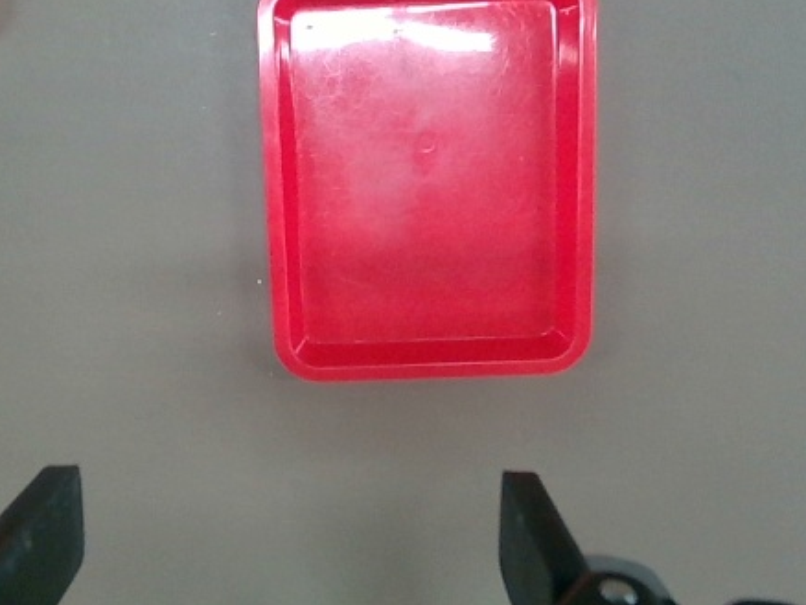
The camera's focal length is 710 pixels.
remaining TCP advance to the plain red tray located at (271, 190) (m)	0.42
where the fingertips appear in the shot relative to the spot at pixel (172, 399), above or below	below
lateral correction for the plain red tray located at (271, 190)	left
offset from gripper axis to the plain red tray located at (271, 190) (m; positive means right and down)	(-0.04, -0.04)
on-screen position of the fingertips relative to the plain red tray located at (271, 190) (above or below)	below
